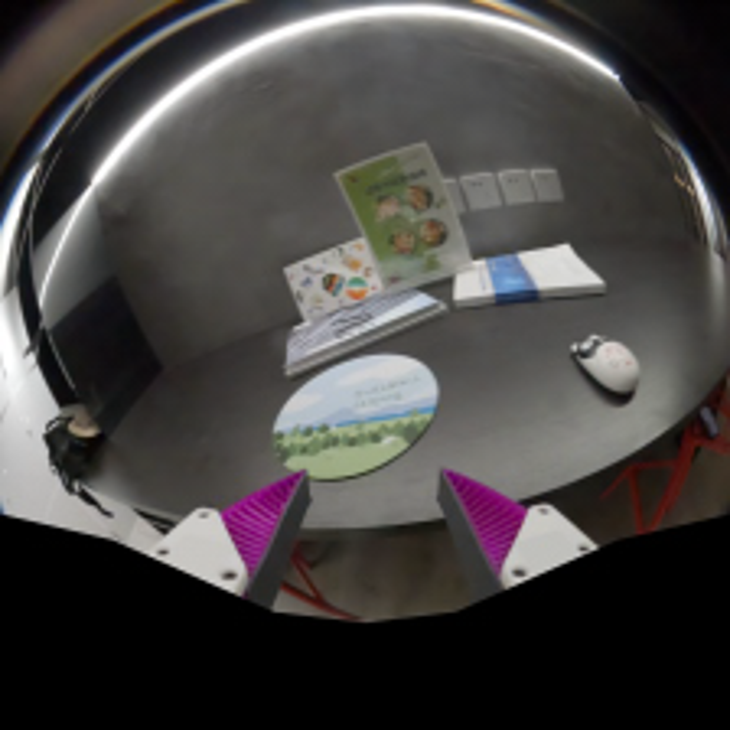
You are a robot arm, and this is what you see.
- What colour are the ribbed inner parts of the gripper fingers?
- Magenta purple
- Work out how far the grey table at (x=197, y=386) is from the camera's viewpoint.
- Roughly 64.3 centimeters.
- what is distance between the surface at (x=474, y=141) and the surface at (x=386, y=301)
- Roughly 47.4 centimeters.
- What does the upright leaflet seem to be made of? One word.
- Paper
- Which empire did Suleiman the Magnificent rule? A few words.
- The Ottoman Empire
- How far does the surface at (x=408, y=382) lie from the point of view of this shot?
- Roughly 35.4 centimeters.
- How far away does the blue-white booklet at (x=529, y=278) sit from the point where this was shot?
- Roughly 44.9 centimeters.
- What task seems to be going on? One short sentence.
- A gripper seems to be reaching toward items on a table, perhaps to pick up the oval mat.
